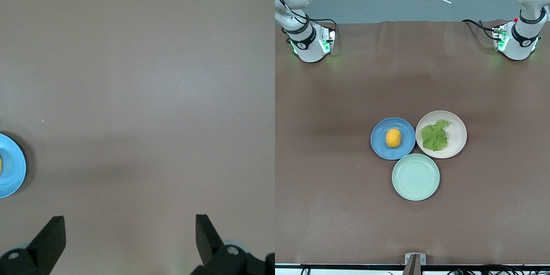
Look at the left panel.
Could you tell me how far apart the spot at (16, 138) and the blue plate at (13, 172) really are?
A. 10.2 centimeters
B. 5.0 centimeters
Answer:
A
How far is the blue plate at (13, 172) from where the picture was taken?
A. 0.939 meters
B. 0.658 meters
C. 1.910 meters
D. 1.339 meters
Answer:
B
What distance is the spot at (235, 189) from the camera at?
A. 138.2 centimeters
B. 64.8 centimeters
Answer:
B
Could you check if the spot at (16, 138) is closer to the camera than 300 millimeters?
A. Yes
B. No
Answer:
B
